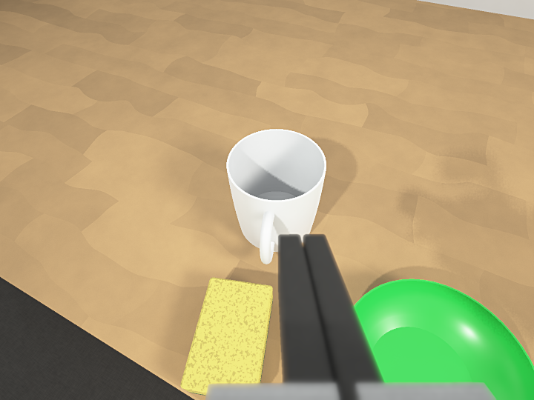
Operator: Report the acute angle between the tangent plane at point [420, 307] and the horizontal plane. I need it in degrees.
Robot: 37 degrees
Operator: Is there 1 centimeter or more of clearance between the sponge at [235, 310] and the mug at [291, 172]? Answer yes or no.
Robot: Yes
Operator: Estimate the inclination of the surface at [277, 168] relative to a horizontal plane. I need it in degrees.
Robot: 87 degrees
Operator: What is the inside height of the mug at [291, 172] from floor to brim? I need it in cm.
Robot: 10 centimeters
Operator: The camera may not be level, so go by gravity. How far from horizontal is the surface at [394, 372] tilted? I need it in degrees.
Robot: 0 degrees
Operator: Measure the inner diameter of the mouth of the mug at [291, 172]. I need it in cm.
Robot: 9 centimeters
